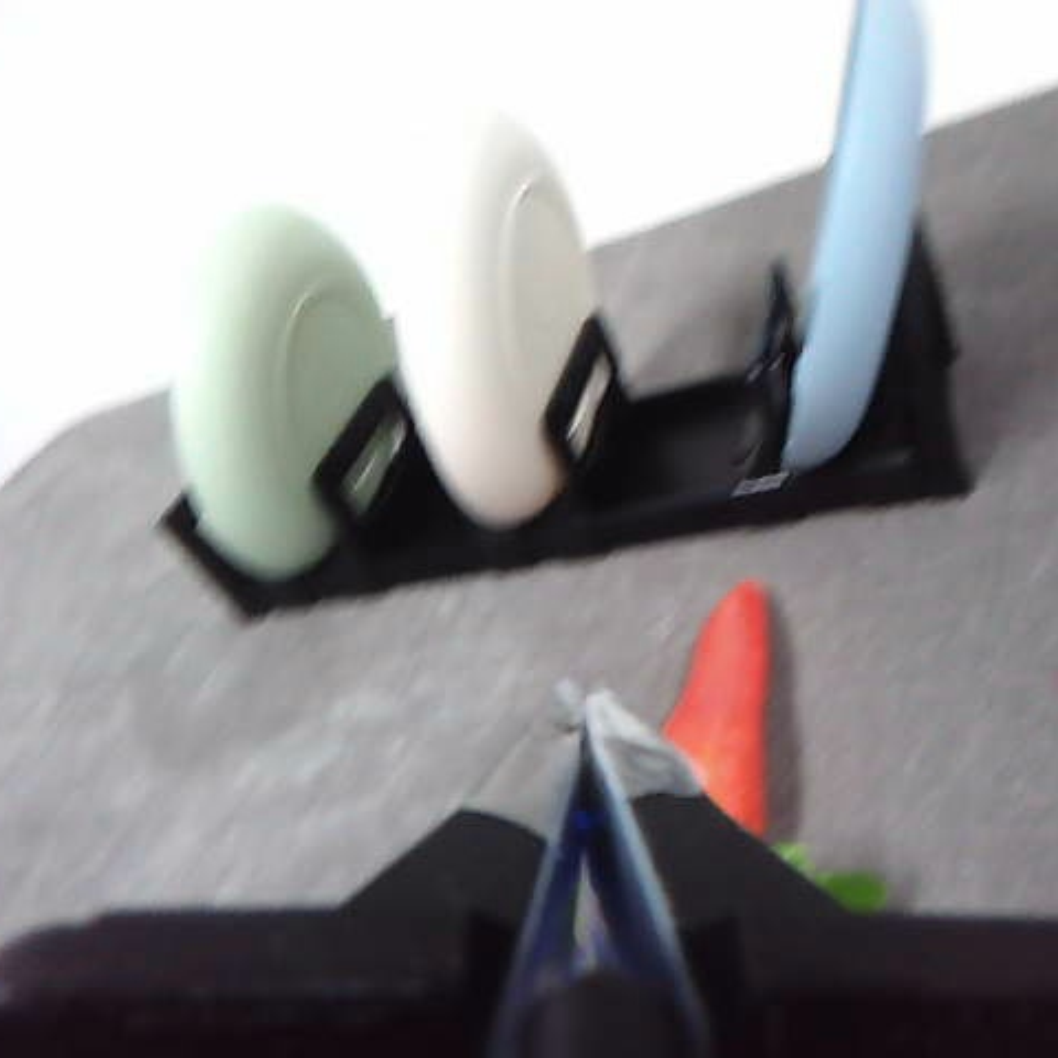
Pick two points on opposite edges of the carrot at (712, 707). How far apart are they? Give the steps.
Actual size ≈ 3.3 cm
Opposite edges: (676, 706), (768, 709)
Size in the image = sqrt((768 - 676)^2 + (709 - 706)^2) = 92 px
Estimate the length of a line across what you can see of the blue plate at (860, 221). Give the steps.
Actual size ≈ 3.1 cm
Opposite edges: (817, 231), (910, 246)
Size in the image = sqrt((910 - 817)^2 + (246 - 231)^2) = 94 px
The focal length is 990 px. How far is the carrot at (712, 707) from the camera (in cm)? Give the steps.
Depth = focal length * actual size / size in the image = 990 * 3.3 / 92 = 35.5 cm
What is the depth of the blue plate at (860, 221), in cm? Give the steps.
Depth = focal length * actual size / size in the image = 990 * 3.1 / 94 = 32.6 cm
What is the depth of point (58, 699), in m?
0.608
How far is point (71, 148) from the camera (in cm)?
85.4
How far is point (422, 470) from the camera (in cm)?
58.4
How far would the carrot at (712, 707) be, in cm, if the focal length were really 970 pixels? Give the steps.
Depth = focal length * actual size / size in the image = 970 * 3.3 / 92 = 34.8 cm
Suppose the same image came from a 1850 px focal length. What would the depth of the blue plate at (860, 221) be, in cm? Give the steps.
Depth = focal length * actual size / size in the image = 1850 * 3.1 / 94 = 61.0 cm
